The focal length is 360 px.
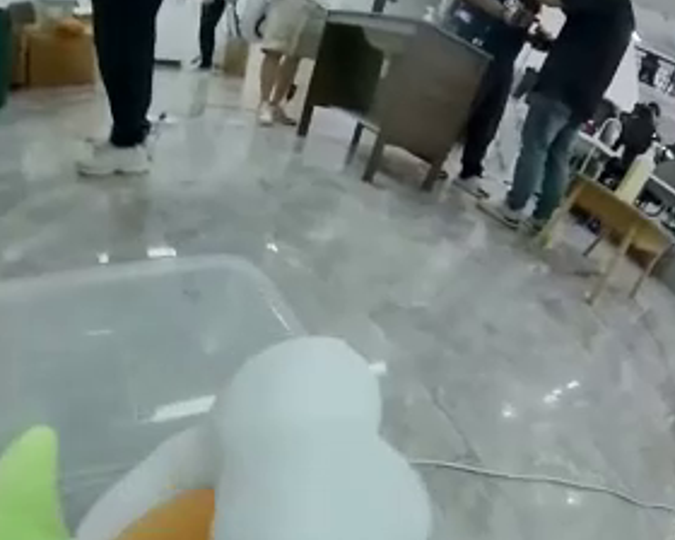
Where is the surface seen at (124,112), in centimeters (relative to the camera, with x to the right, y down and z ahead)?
(-72.0, -59.2, 118.6)

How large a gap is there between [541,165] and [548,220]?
39.8 centimetres

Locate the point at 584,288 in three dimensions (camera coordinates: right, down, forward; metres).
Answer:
(1.297, 0.032, 1.790)

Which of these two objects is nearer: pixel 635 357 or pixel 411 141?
pixel 635 357

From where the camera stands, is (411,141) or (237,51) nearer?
(411,141)

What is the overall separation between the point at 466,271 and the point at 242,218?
0.81 meters

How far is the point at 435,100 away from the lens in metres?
1.87

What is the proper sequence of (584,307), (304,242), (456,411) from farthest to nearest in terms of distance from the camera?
(584,307) → (304,242) → (456,411)

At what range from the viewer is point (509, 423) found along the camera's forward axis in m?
0.73

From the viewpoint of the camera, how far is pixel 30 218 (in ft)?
2.89

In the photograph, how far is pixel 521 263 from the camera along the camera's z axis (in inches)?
66.55

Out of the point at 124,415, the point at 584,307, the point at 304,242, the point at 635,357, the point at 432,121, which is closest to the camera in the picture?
the point at 124,415

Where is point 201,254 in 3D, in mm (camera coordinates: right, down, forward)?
(-349, -51, 928)

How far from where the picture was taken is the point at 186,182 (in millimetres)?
1328

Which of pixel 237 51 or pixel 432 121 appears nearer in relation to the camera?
pixel 432 121

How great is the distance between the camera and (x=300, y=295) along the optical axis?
88.9cm

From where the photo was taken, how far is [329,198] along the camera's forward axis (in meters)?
1.56

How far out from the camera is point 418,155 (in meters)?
2.06

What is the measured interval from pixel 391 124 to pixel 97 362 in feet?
6.06

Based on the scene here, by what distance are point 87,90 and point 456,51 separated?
9.502 feet

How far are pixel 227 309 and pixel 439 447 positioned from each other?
491 millimetres

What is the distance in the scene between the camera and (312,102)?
2397 mm

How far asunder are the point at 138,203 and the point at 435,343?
972 mm
